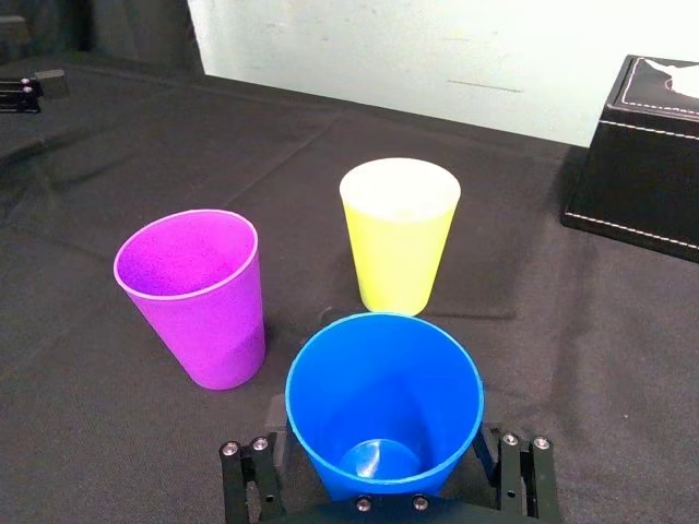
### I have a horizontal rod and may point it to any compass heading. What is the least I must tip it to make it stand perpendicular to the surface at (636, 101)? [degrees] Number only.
88

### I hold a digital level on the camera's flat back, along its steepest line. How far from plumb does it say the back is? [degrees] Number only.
41

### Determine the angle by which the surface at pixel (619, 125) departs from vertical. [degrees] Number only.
2

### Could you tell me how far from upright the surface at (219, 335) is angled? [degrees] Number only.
8

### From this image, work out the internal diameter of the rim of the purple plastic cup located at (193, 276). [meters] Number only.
0.060

